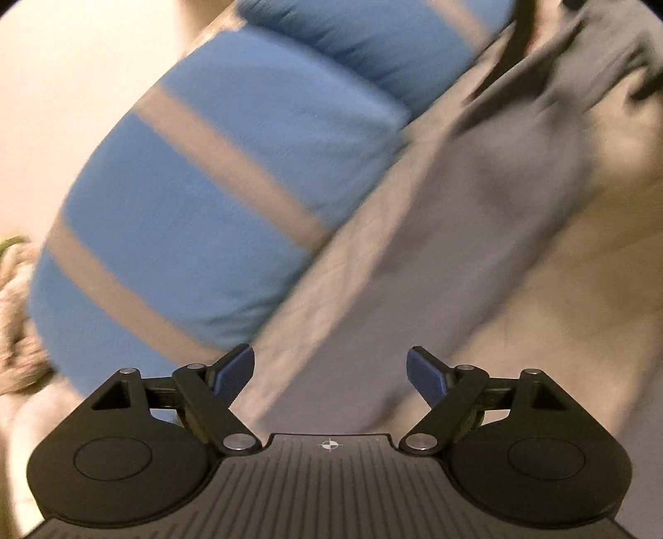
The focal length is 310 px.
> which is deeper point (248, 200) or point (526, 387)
point (248, 200)
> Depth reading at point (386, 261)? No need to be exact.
about 32 cm
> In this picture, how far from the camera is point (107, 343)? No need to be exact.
about 34 cm
